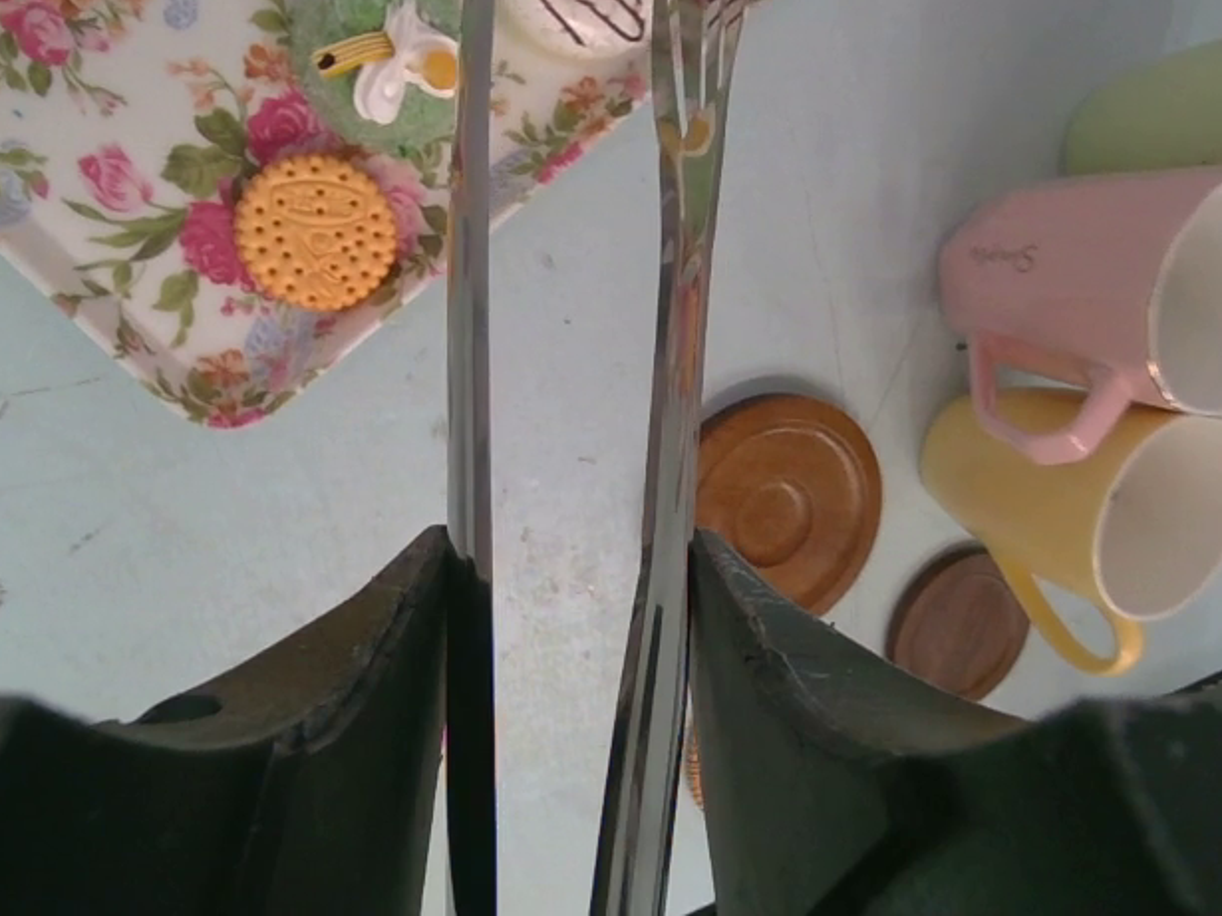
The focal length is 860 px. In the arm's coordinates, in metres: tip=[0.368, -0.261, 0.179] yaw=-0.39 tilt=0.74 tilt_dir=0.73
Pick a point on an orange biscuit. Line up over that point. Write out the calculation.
Orange biscuit: at (316, 219)
Going straight down, the gripper lands at: (405, 389)
Offset right in the picture: about -0.027 m
Offset up in the picture: about 0.057 m
Picture right, in the arm's axes = (cos(yaw), sin(yaw)) = (cos(-0.39), sin(-0.39)) = (0.925, -0.380)
Picture up, in the arm's axes = (-sin(yaw), cos(yaw)) = (0.380, 0.925)
Move = offset right * picture right + offset up * picture up = -0.027 * (0.925, -0.380) + 0.057 * (0.380, 0.925) = (-0.003, 0.063) m
Target = tip + move = (0.368, -0.261) + (-0.003, 0.063) = (0.365, -0.198) m
Length of the move = sqrt((-0.003)^2 + 0.063^2) = 0.063 m
Lined up before the move (within 0.02 m)? 0.063 >= 0.02, so no
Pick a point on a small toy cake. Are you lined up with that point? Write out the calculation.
Small toy cake: at (374, 42)
Going straight down, the gripper lands at: (405, 389)
Offset right in the picture: about -0.011 m
Offset up in the picture: about 0.105 m
Picture right, in the arm's axes = (cos(yaw), sin(yaw)) = (cos(-0.39), sin(-0.39)) = (0.925, -0.380)
Picture up, in the arm's axes = (-sin(yaw), cos(yaw)) = (0.380, 0.925)
Move = offset right * picture right + offset up * picture up = -0.011 * (0.925, -0.380) + 0.105 * (0.380, 0.925) = (0.030, 0.101) m
Target = tip + move = (0.368, -0.261) + (0.030, 0.101) = (0.398, -0.160) m
Length of the move = sqrt(0.030^2 + 0.101^2) = 0.105 m
Lined up (within 0.02 m)? 0.105 >= 0.02, so no
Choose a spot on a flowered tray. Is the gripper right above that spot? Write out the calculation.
Flowered tray: at (82, 110)
Going straight down, the gripper lands at: (405, 389)
Offset right in the picture: about -0.089 m
Offset up in the picture: about 0.088 m
Picture right, in the arm's axes = (cos(yaw), sin(yaw)) = (cos(-0.39), sin(-0.39)) = (0.925, -0.380)
Picture up, in the arm's axes = (-sin(yaw), cos(yaw)) = (0.380, 0.925)
Move = offset right * picture right + offset up * picture up = -0.089 * (0.925, -0.380) + 0.088 * (0.380, 0.925) = (-0.049, 0.115) m
Target = tip + move = (0.368, -0.261) + (-0.049, 0.115) = (0.319, -0.146) m
Length of the move = sqrt((-0.049)^2 + 0.115^2) = 0.125 m
Lined up (within 0.02 m)? 0.125 >= 0.02, so no
